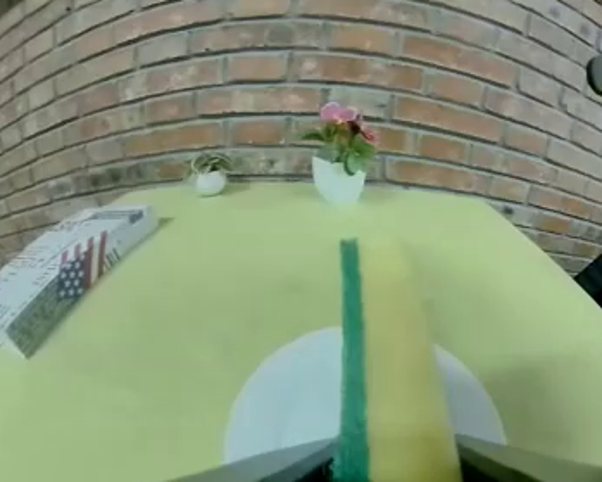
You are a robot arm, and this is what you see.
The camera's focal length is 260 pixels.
**Is the camera closer to the plate at (271, 403) than to point (207, 178)? (yes/no)**
yes

**Is point (247, 261) at less than 20 cm from the camera? (yes/no)**
no

**Looking at this photo, what's the depth of point (537, 462), in centimetres? Leave out the unit.**
4.0

**Which is closer: point (597, 175), point (195, 379)?**
point (195, 379)

**How much distance separates the camera from point (568, 365), in centimetres? Leave out the unit.**
12.3

**Depth of point (219, 125) from the viewer, in centimetres? Leave out the unit.**
53.8

